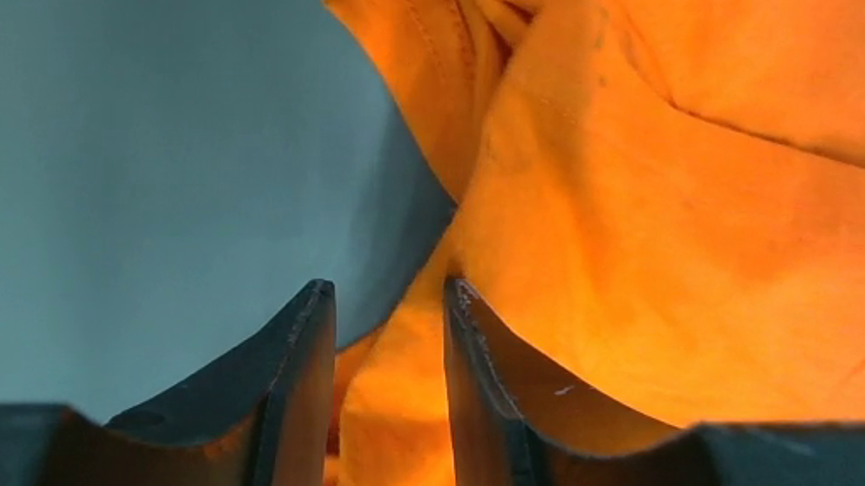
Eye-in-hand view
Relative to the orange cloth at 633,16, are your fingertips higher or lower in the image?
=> In the image, the fingertips appear lower than the orange cloth at 633,16.
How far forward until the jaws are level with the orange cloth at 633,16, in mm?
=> Still 43 mm.
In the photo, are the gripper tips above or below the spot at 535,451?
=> The gripper tips appear above the spot at 535,451 in the photo.
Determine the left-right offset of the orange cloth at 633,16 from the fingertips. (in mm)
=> Approximately 53 mm right.
